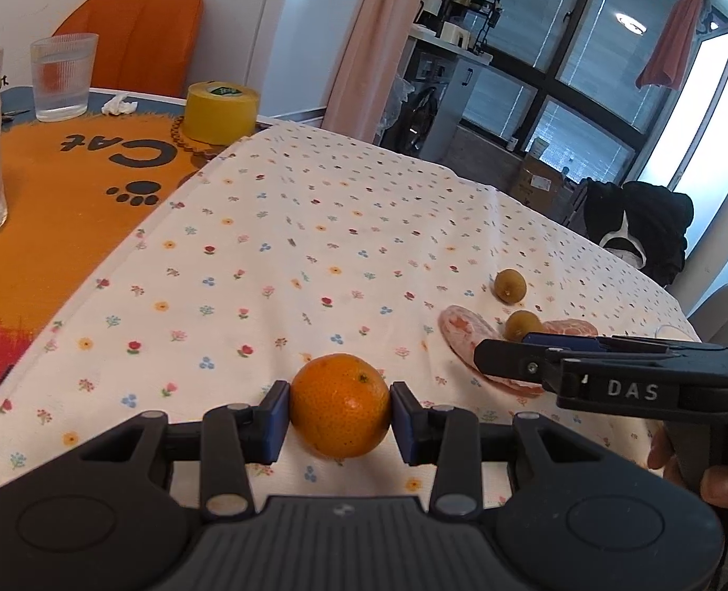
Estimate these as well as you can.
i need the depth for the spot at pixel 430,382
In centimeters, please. 21.1 cm
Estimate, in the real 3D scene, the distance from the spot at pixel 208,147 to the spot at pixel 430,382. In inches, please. 11.9 in
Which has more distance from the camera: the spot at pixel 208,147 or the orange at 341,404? the spot at pixel 208,147
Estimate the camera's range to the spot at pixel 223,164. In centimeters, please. 29.4 cm
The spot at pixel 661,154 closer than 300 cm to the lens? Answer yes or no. yes
